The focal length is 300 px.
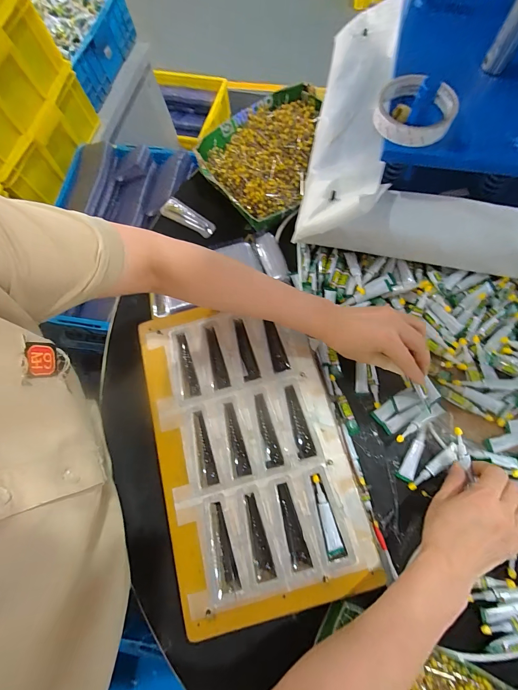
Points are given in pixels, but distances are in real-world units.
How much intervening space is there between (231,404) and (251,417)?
3.2 centimetres

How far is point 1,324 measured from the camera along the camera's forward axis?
0.204 metres

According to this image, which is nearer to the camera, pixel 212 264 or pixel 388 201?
pixel 212 264

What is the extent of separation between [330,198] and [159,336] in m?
0.313

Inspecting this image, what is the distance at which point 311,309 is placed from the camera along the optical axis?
33.6cm

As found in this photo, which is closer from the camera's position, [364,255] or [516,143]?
[516,143]

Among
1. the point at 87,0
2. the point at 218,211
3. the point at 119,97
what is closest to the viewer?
the point at 218,211

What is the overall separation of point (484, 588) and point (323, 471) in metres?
0.224

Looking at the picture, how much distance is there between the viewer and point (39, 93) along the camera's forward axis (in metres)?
0.721

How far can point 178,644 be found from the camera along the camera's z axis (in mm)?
353

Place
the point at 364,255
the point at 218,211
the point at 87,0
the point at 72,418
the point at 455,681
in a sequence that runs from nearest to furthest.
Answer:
the point at 72,418
the point at 455,681
the point at 364,255
the point at 218,211
the point at 87,0

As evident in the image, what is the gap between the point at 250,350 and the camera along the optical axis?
421 mm

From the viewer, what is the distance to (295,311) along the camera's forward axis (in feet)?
1.107

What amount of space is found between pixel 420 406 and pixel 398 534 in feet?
0.527

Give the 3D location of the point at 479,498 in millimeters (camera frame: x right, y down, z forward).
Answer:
(220, 153, 293)

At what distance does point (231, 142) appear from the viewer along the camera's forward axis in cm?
54.7

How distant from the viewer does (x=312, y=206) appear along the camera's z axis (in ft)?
1.419

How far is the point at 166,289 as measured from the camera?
0.338 meters

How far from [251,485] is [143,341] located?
0.249 meters

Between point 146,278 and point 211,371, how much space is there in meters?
0.154

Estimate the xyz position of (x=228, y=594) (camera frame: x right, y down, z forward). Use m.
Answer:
(-0.033, 0.277, 0.331)

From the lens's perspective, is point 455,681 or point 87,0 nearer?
point 455,681

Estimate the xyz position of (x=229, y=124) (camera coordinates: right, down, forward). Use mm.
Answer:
(-53, -402, 548)
